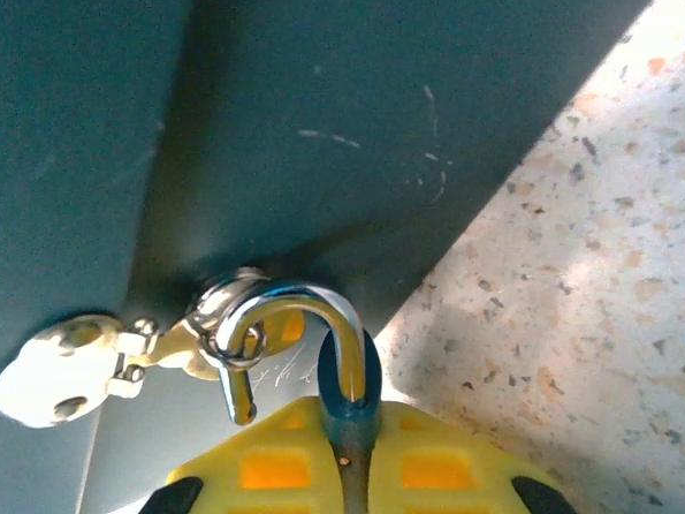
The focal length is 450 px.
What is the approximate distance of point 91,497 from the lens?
0.09m

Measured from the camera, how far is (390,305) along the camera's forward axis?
9.6 cm

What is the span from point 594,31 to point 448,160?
0.083 feet

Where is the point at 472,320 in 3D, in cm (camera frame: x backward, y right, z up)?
(-8.5, 2.5, -1.2)

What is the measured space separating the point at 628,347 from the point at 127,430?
84 millimetres

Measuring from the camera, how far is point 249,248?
2.50 inches

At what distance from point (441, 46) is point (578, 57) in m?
0.02

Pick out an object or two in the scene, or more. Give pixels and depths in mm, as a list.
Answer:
- padlock (350,412): 72 mm

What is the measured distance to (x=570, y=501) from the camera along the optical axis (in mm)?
73

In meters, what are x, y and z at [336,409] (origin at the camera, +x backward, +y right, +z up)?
(-0.072, -0.001, -0.025)

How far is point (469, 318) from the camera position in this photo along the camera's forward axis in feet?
0.28

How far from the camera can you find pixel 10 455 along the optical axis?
69mm

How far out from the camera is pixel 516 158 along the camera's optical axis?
7.5 cm

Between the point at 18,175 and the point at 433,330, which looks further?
the point at 433,330

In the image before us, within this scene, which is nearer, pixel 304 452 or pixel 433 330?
pixel 304 452

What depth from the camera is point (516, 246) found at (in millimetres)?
77

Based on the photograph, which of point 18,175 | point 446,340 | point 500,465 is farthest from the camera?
point 446,340

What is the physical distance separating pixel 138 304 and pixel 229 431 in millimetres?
51
